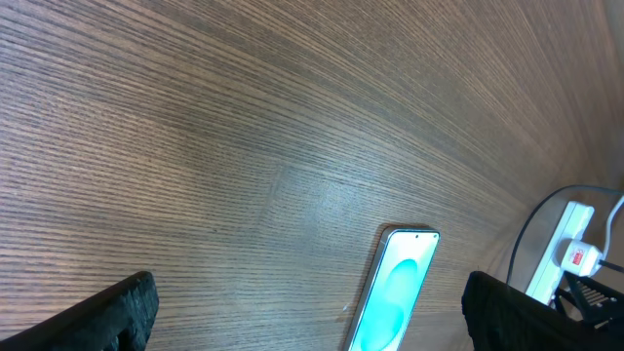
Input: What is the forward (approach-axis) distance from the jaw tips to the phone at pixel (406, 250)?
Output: The phone at pixel (406, 250) is 5.2 in ahead.
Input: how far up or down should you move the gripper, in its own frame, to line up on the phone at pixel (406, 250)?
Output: It's 3.6 in down.
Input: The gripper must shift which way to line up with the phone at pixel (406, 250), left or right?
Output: Looks like right.
